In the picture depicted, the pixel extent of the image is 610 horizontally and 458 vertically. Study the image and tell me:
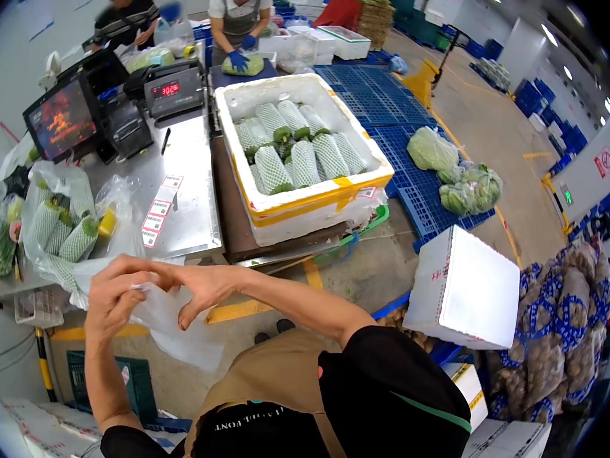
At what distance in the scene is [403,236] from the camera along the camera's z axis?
162.5cm

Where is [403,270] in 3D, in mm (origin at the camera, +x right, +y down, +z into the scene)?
(686, 286, 1521)

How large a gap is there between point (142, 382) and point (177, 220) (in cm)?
113.6

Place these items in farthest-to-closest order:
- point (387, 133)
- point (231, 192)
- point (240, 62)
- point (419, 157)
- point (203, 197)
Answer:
point (387, 133) > point (419, 157) > point (240, 62) > point (231, 192) > point (203, 197)

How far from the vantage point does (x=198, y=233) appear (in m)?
0.603

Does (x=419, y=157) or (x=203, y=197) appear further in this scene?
(x=419, y=157)

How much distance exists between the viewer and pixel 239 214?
0.883 meters

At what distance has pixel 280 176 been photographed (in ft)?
2.224

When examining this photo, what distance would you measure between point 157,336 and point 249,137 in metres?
0.755

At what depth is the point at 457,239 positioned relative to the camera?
2.801 ft

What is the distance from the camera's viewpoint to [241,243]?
0.821 m

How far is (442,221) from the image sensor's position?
1.564 meters

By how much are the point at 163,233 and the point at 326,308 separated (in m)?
0.538

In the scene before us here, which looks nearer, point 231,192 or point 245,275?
point 245,275

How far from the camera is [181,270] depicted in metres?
0.285

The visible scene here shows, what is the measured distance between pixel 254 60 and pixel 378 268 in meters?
1.606

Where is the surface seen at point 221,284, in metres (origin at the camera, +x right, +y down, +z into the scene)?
(-0.114, 0.077, 0.303)

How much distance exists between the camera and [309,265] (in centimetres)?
144.0

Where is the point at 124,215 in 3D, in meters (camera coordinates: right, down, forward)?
(-0.557, -0.043, 0.569)

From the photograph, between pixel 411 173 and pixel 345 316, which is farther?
pixel 411 173

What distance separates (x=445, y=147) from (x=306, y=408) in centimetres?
207.5

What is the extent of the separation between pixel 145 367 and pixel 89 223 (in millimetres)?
1052

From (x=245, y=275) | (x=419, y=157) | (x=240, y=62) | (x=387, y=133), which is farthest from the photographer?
(x=387, y=133)
